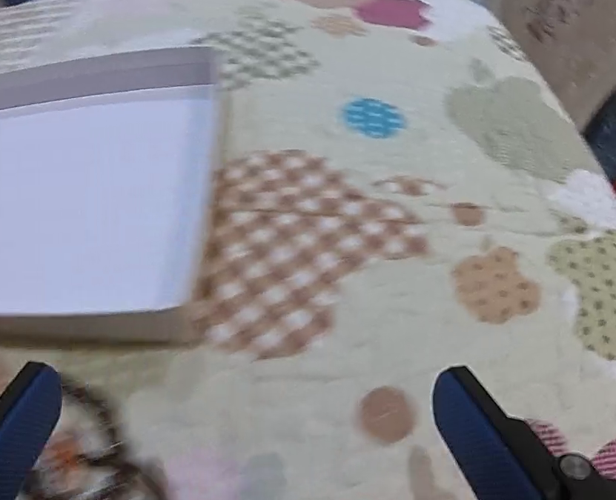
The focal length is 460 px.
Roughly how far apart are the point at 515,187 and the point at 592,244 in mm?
62

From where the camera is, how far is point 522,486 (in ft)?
0.229

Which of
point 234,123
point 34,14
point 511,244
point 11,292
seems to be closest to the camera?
point 11,292

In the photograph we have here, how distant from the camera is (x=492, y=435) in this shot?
3.29 inches

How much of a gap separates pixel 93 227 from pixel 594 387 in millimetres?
286

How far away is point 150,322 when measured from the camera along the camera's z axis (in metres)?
0.181

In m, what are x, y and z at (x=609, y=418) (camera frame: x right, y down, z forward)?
(0.157, 0.084, 0.182)

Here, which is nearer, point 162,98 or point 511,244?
point 511,244

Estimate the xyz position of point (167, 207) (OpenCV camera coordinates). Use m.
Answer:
(-0.078, -0.024, 0.246)

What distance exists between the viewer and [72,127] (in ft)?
0.942

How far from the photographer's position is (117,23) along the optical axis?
0.387m

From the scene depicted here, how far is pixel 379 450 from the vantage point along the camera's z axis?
17.7cm

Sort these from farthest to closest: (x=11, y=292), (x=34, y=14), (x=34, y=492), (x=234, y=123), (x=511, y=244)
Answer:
(x=34, y=14) > (x=234, y=123) > (x=511, y=244) > (x=11, y=292) > (x=34, y=492)

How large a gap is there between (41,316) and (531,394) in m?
0.227

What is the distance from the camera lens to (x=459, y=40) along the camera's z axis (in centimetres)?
37.3

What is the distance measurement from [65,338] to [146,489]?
86 mm

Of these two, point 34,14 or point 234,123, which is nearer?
point 234,123

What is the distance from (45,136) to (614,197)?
1.340ft

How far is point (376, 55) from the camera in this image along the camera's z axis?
13.69 inches

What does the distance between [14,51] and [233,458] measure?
45.0 centimetres

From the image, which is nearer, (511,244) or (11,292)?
(11,292)

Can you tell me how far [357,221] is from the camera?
0.246m

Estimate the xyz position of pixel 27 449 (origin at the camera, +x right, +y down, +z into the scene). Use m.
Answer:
(-0.061, 0.046, 0.081)
